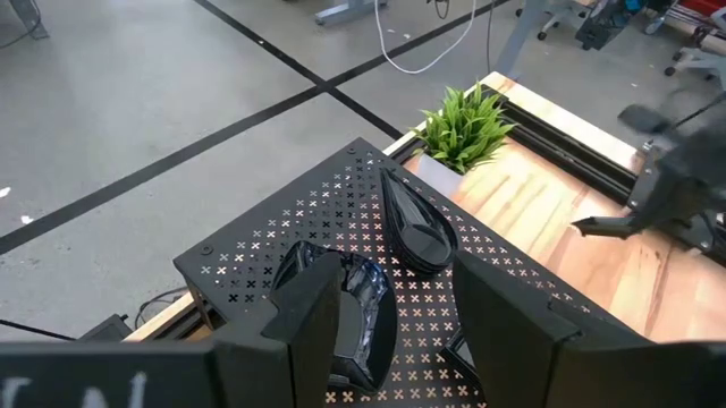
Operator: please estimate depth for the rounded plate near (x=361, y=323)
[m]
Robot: The rounded plate near (x=361, y=323) sits about 0.25 m away.
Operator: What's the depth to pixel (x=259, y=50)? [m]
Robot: The depth is 2.20 m.
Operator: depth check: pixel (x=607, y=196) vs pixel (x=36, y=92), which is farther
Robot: Pixel (x=36, y=92), it's more distant.
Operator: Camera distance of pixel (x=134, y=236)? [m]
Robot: I'd estimate 1.32 m.
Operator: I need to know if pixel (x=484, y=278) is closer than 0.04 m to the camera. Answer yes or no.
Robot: no
